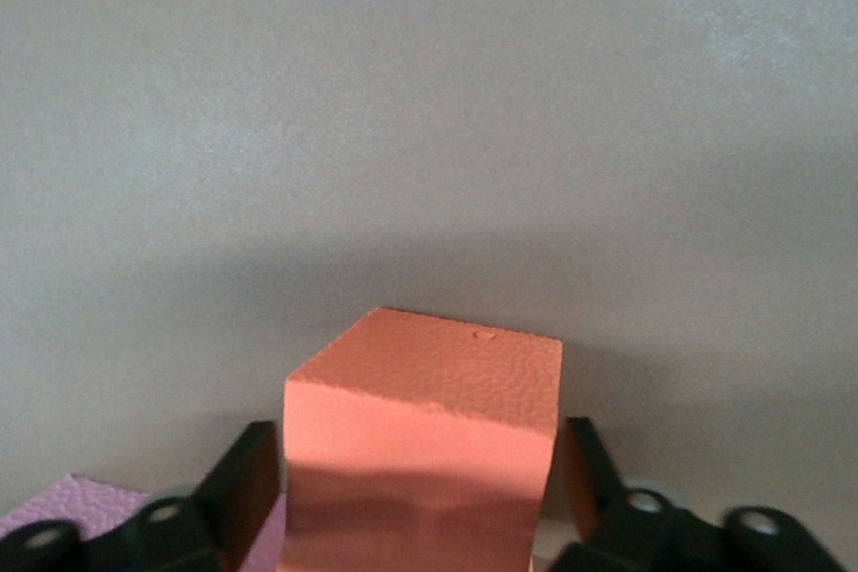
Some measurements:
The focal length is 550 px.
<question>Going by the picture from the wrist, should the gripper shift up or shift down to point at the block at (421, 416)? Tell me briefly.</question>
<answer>Up, in the camera frame.</answer>
